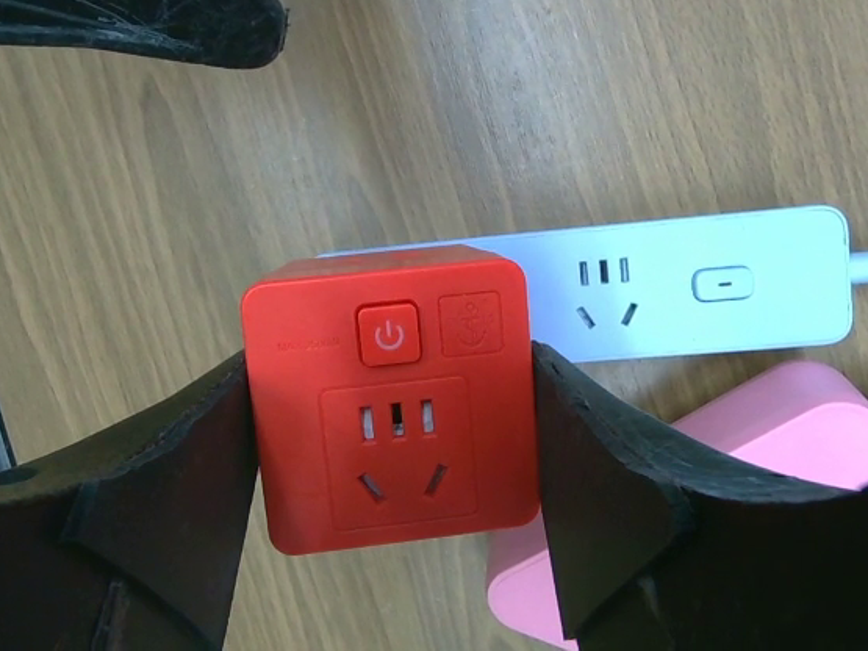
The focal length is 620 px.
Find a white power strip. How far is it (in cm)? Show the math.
Pixel: (699, 284)
Edge pixels: (645, 222), (658, 356)
Size in pixels = sqrt((658 - 645)^2 + (356 - 222)^2) = 135 px
Actual size ≈ 4.3 cm
Depth = focal length * actual size / size in pixels = 620 * 4.3 / 135 = 19.7 cm
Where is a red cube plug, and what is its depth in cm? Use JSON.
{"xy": [393, 418], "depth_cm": 12.9}
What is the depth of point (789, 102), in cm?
21.1
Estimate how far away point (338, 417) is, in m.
0.127
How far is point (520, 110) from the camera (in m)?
0.224
